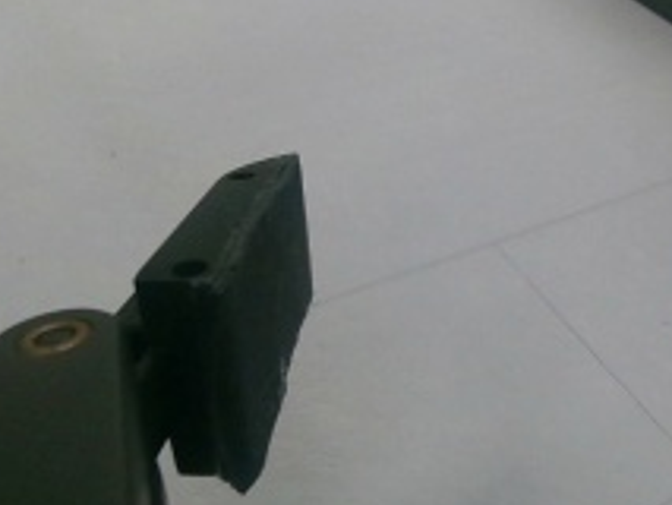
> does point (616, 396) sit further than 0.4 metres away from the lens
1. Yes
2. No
2.
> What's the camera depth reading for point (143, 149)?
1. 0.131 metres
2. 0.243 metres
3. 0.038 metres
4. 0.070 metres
2.
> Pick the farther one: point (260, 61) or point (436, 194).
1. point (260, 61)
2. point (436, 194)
1.
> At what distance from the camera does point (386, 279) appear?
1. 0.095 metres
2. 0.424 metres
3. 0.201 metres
3.
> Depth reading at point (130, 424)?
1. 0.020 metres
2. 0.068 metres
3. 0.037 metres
2.
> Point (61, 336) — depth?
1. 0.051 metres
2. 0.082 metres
2.
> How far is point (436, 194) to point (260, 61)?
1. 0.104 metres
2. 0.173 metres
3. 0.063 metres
1.
